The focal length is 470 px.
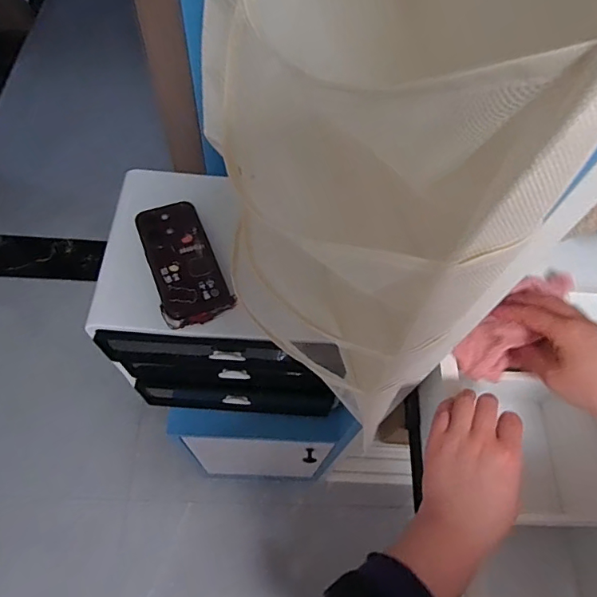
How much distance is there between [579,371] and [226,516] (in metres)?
1.196

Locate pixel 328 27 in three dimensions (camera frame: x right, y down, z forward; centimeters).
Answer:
(2.1, -19.5, 34.1)

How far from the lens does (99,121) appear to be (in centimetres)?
162.0

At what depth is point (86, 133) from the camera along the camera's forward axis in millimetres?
1624

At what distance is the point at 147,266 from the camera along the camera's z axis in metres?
0.593

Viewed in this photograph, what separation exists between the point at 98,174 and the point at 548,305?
1.562m

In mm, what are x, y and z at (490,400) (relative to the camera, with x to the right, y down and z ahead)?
(177, 94, 438)

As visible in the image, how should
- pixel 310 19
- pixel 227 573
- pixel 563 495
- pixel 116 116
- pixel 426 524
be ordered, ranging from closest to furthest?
pixel 310 19
pixel 426 524
pixel 563 495
pixel 227 573
pixel 116 116

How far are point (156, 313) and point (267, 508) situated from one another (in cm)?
103.0

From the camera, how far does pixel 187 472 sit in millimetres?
1335

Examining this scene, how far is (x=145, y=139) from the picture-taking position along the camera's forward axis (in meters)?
1.613

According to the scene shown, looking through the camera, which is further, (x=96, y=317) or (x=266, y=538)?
(x=266, y=538)

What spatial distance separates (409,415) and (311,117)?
13.99 inches

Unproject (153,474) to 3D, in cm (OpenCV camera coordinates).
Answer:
(-40.4, 49.0, 132.2)

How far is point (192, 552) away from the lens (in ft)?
4.268

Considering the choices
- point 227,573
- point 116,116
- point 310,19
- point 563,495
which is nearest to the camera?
point 310,19

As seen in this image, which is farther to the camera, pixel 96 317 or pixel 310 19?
pixel 96 317

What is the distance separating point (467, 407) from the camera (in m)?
0.435

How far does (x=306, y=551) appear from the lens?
1392 mm

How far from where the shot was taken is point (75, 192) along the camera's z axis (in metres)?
1.629

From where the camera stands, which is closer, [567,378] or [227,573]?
[567,378]

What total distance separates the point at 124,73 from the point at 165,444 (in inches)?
47.90

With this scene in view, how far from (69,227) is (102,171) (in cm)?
22.1
